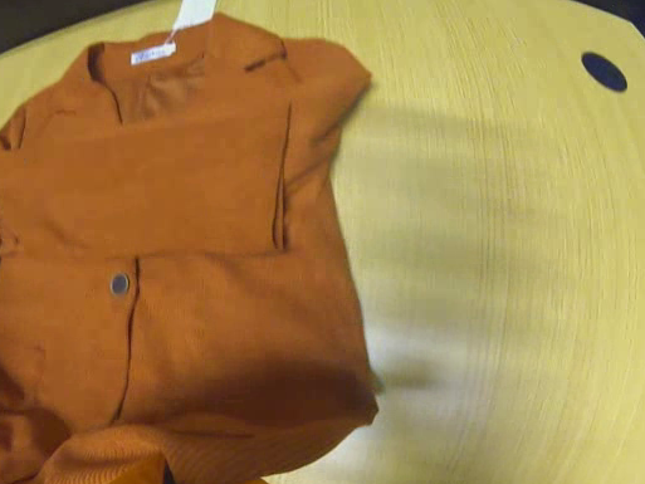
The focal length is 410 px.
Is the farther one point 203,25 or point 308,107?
point 203,25

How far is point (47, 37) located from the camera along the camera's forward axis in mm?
445

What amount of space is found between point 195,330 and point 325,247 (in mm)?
117

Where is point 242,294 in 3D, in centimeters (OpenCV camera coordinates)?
(-5.7, 4.3, 28.3)

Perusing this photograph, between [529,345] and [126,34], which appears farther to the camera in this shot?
[126,34]

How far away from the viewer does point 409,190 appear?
1.004 feet

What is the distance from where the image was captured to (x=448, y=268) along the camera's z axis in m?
0.287

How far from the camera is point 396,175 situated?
0.311 m

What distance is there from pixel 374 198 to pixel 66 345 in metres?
0.297

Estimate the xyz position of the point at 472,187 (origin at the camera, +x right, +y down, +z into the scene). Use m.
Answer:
(0.119, -0.048, 0.299)

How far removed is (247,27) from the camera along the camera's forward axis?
0.342m

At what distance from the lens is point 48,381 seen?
0.278m

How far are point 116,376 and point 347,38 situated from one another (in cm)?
40.5

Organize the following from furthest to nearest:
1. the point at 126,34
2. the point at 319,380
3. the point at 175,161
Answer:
the point at 126,34
the point at 175,161
the point at 319,380

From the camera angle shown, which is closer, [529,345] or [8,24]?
[529,345]

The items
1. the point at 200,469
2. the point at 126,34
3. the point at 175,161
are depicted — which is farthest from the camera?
the point at 126,34

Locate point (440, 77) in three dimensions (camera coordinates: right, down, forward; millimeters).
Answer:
(116, -163, 327)

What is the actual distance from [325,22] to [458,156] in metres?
0.204

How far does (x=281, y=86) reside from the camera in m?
0.321

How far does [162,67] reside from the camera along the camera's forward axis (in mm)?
371

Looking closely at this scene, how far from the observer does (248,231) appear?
0.288 meters

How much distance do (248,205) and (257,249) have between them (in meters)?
0.037

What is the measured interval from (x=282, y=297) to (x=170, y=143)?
0.596ft
